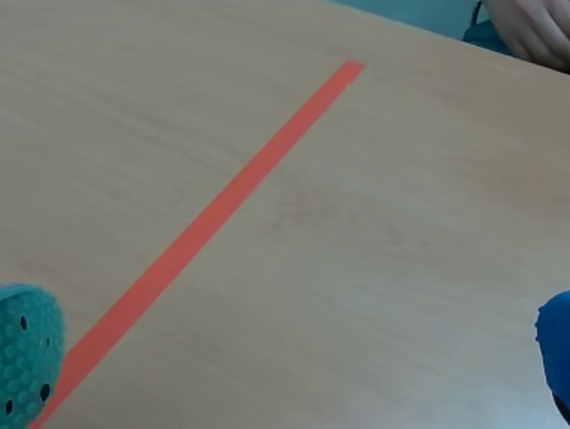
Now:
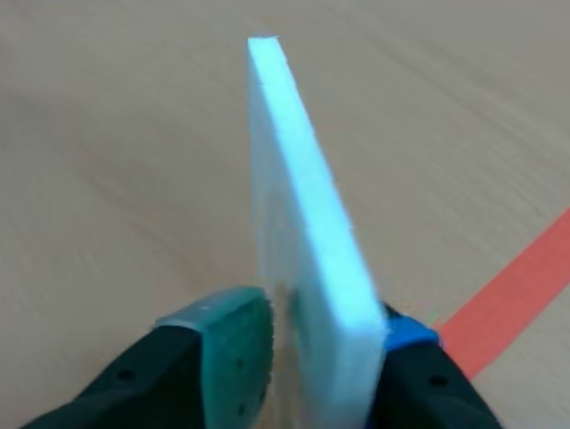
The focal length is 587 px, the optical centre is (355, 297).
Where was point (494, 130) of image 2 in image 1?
[182, 156]
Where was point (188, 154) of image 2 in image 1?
[7, 205]
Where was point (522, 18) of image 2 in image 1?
[198, 86]
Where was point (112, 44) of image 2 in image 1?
out of view
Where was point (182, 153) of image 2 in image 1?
[3, 205]
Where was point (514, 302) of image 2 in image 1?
[193, 239]
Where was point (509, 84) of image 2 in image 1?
[190, 128]
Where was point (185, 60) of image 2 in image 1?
out of view
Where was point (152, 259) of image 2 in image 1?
out of view
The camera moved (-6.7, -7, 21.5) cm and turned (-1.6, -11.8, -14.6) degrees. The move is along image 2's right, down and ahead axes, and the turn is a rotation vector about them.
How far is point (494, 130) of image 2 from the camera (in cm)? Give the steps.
In image 1: (182, 156)
Lens distortion: small
Without the rotation = (182, 156) rotated by (1.6, 11.8, 14.6) degrees = (347, 120)
Parallax in x = 347 - 494 = -147 px
Pixels from centre = 347 - 355 = -8 px
Depth = (focal length · move right - pixels from centre · move ahead) / parallax = (587 · (-6.7) - (-8) · 21.5) / (-147) = (-3932.9 - (-172)) / (-147) = -3760.9 / (-147) = 25.6 cm
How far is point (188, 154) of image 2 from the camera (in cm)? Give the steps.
In image 1: (7, 205)
Lens distortion: too large to triangulate
Depth by eye ≈ 23.2 cm
